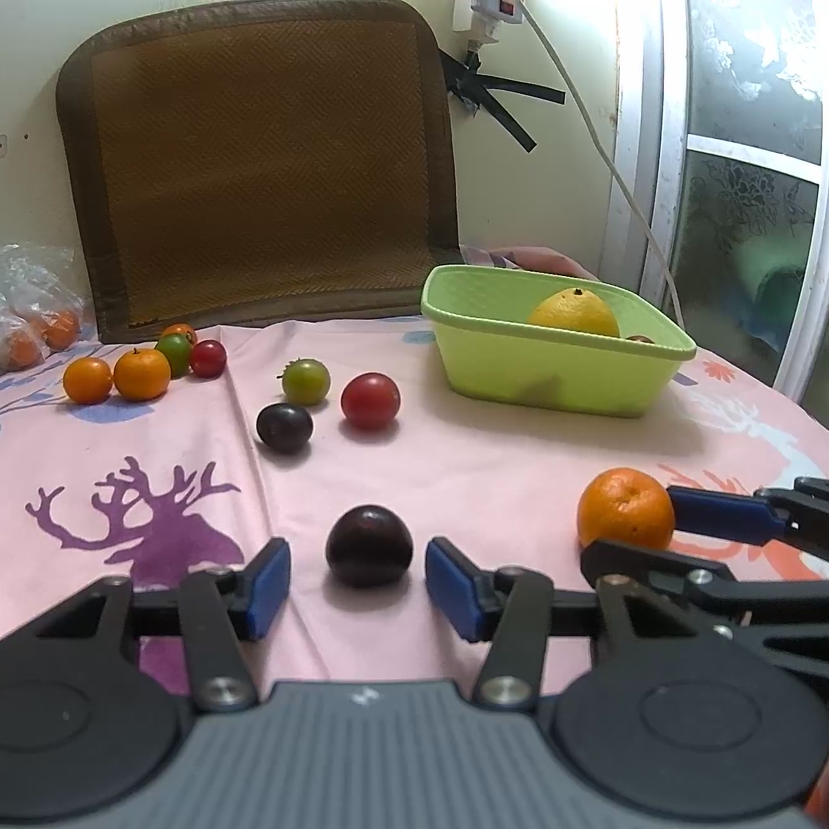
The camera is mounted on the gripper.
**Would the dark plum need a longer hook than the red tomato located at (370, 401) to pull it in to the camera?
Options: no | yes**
no

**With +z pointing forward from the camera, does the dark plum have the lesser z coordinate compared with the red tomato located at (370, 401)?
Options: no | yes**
yes

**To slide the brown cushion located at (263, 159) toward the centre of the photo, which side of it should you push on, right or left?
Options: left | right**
left

